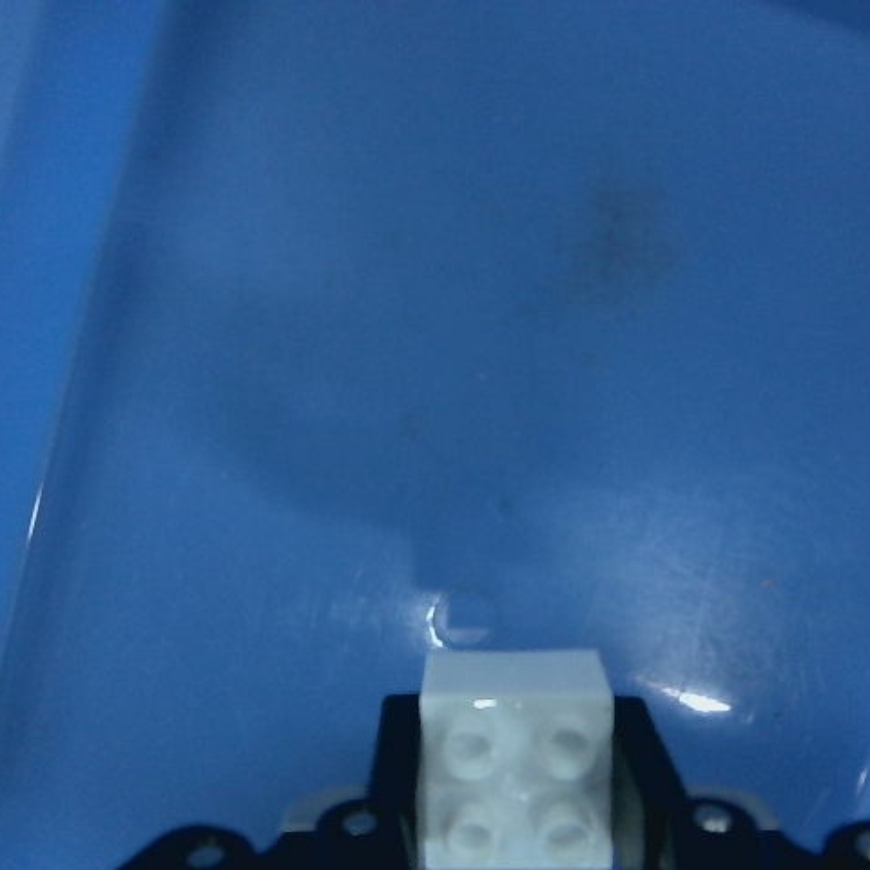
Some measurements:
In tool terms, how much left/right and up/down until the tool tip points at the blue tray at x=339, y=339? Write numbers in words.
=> forty millimetres left and seventy-six millimetres up
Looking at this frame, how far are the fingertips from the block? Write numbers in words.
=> twenty-nine millimetres
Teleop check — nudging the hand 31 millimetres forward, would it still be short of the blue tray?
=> yes
